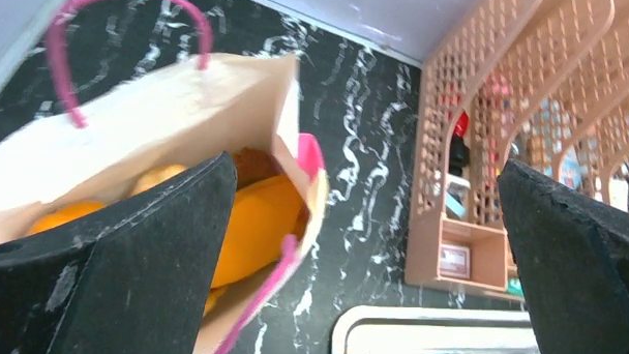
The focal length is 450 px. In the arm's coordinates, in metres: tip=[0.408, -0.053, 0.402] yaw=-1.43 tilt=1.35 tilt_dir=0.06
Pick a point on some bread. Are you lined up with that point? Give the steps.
Bread: pixel (251, 223)
Spot straight below the gripper: (258, 269)
Offset right in the picture ≈ -0.011 m
Offset up in the picture ≈ 0.037 m
Picture right, in the arm's axes = (cos(yaw), sin(yaw)) = (cos(-1.43), sin(-1.43)) = (0.140, -0.990)
Picture up, in the arm's axes = (-sin(yaw), cos(yaw)) = (0.990, 0.140)
Move = offset right * picture right + offset up * picture up = -0.011 * (0.140, -0.990) + 0.037 * (0.990, 0.140) = (0.035, 0.016) m
Goal = tip + move = (0.408, -0.053) + (0.035, 0.016) = (0.443, -0.037) m
Length of the move = sqrt(0.035^2 + 0.016^2) = 0.038 m
Lined up (within 0.02 m)? 0.038 >= 0.02, so no
